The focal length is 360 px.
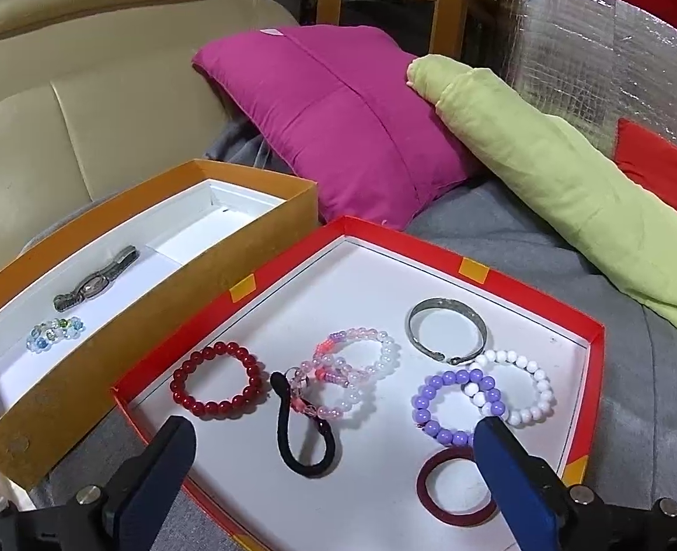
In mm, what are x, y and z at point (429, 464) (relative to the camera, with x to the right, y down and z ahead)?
(52, 105, 178)

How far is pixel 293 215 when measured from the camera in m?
0.33

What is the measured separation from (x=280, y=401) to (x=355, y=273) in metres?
0.14

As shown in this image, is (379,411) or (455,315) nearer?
(379,411)

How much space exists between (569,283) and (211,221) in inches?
16.29

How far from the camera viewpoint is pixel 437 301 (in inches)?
11.14

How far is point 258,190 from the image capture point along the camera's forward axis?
38.7 centimetres

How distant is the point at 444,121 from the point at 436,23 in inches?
19.85

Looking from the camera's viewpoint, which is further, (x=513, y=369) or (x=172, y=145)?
(x=172, y=145)

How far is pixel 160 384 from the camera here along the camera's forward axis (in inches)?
8.66

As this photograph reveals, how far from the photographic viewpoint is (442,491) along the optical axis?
167mm

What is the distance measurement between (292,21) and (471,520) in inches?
41.82

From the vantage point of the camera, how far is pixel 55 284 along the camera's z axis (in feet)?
0.88

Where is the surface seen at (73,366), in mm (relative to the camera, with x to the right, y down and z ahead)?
(-163, 50, 171)

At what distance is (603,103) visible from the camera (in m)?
0.69

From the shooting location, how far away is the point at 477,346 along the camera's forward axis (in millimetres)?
251

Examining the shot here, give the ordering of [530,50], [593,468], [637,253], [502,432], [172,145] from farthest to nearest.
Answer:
[530,50] > [172,145] > [637,253] > [593,468] > [502,432]

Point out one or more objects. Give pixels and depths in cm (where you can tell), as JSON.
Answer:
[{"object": "silver bangle", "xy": [446, 332]}, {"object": "dark red bangle", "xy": [455, 487]}, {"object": "red tray", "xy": [589, 387], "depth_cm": 20.5}, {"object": "watch", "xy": [96, 279], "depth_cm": 29.6}, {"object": "orange box", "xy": [99, 381], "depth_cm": 19.1}, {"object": "glass bead bracelet", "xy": [55, 335]}]
